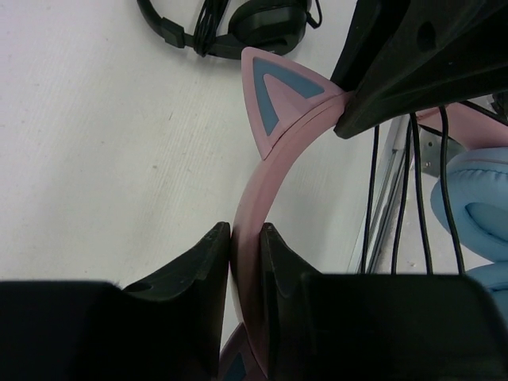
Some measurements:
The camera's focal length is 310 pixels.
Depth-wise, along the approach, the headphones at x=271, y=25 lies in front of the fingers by 26cm.
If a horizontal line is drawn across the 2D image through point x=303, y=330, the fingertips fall above it.
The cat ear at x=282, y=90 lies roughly 7cm from the fingertips.
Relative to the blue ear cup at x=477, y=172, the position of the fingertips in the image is lower.
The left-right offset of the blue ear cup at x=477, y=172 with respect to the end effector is 13cm right.
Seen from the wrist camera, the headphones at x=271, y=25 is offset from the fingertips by 2cm right.
